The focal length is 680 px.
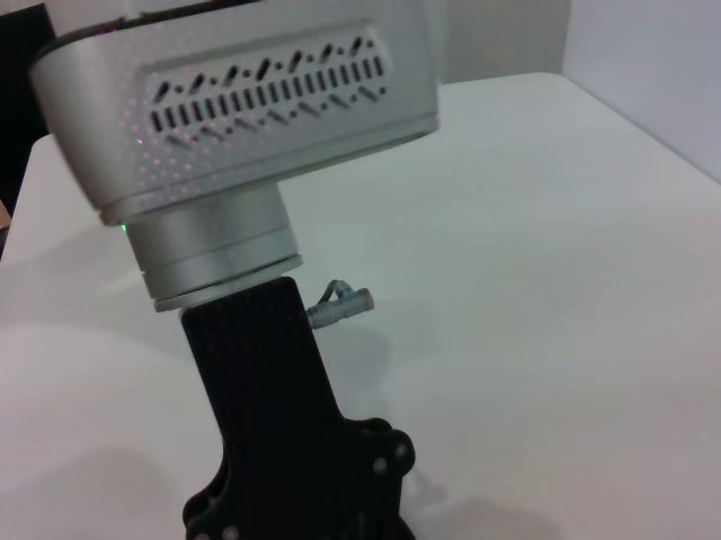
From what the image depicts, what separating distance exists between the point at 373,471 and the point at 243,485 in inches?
1.72

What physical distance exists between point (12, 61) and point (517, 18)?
80.3 centimetres

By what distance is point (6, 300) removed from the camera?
0.480 m

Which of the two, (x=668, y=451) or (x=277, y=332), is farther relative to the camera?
(x=668, y=451)

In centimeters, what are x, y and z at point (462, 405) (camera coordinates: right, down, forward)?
(5.4, 7.7, 39.4)

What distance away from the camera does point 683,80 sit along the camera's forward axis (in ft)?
1.989

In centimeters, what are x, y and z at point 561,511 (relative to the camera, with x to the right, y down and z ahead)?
(9.5, 11.8, 33.8)

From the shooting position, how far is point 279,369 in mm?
229

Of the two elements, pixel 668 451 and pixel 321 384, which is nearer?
pixel 321 384

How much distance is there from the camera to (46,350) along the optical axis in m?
0.439

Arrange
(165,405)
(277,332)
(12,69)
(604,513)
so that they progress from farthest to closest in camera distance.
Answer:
1. (12,69)
2. (165,405)
3. (604,513)
4. (277,332)

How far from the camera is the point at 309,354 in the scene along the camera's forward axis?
23.1 centimetres

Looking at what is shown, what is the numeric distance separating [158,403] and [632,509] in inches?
10.38

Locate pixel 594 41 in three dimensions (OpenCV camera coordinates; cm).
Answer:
(23.7, -24.3, 72.2)

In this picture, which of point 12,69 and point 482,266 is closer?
point 482,266

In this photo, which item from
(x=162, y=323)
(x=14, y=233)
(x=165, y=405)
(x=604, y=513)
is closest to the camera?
(x=604, y=513)

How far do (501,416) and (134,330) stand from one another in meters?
0.244

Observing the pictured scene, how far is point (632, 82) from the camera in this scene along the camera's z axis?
0.674 m

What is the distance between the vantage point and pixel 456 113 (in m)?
0.717

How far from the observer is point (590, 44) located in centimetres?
73.0

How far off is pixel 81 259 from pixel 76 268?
0.038ft

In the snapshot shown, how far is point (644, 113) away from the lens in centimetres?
66.3

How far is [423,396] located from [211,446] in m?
0.123
